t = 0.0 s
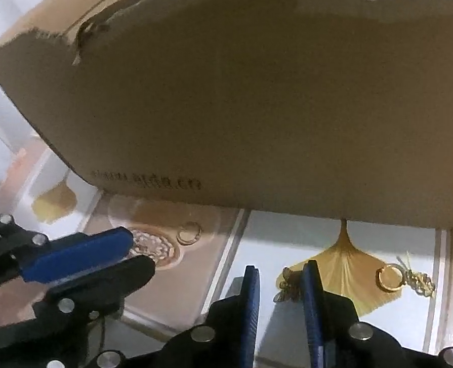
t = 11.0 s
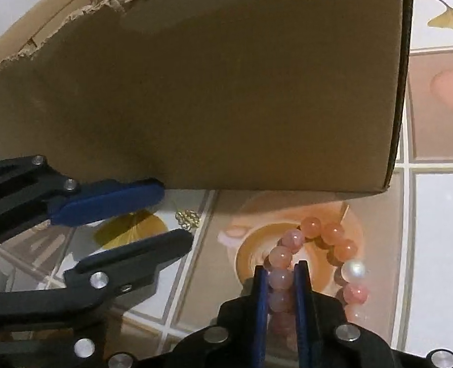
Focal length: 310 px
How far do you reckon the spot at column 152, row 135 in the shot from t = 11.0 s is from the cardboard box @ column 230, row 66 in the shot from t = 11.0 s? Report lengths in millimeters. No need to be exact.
Approximately 54 mm.

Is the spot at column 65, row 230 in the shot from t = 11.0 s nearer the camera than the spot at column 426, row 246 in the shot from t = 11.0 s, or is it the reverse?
The spot at column 426, row 246 in the shot from t = 11.0 s is closer to the camera.

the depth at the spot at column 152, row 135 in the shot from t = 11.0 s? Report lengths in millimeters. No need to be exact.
I'd say 131 mm.

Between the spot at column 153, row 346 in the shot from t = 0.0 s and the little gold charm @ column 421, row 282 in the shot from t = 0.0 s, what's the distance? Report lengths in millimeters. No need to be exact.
Roughly 118 mm in a straight line.

